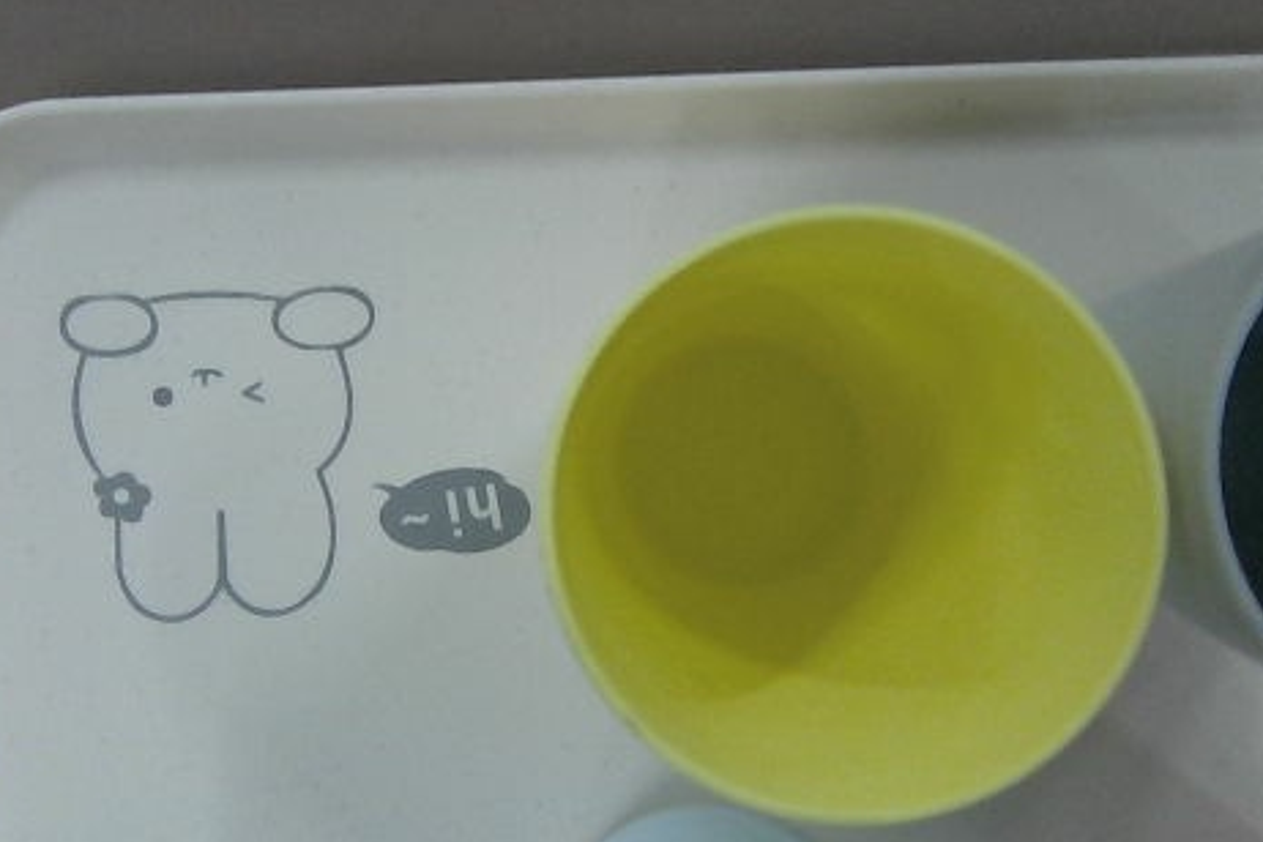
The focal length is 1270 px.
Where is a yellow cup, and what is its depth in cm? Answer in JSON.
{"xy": [857, 477], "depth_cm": 23.2}
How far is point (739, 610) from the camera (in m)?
0.223
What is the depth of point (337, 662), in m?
0.239
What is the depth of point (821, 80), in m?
0.232
